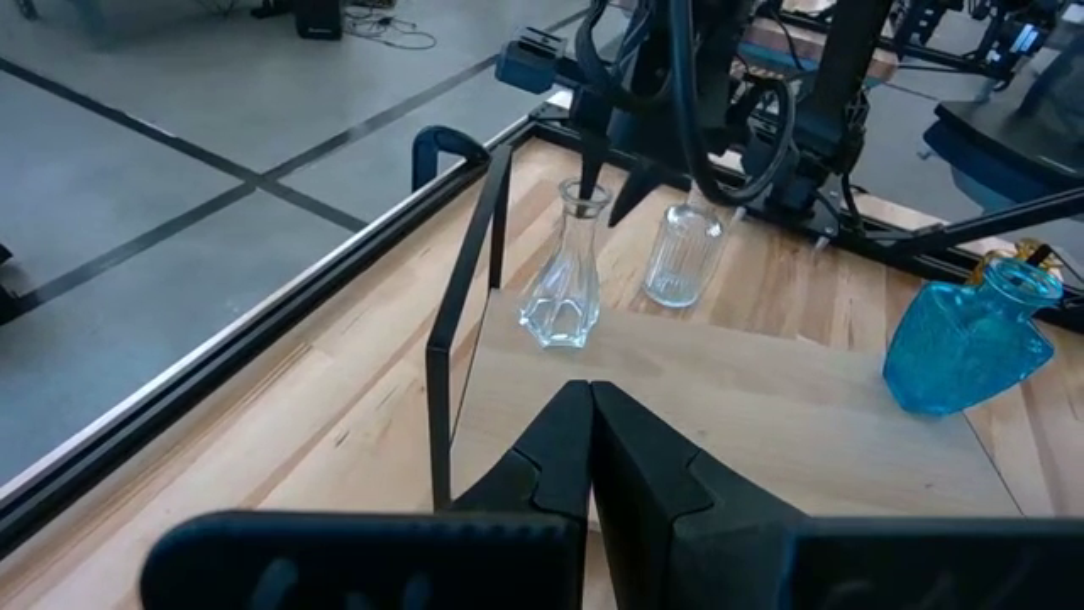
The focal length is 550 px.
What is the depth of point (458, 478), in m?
0.34
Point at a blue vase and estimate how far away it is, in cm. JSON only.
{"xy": [969, 348], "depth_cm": 38.8}
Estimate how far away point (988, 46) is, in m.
1.42
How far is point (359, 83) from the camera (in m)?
2.89
